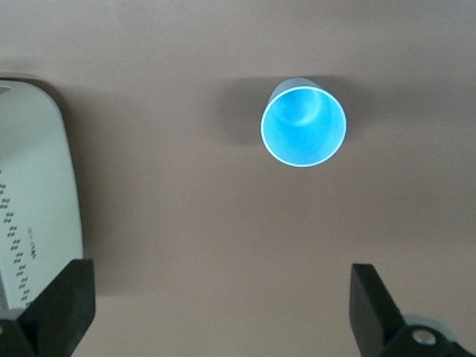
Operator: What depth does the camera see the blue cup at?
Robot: 46.8 centimetres
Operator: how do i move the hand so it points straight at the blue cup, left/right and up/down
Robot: 6.7 centimetres to the right and 2.9 centimetres up
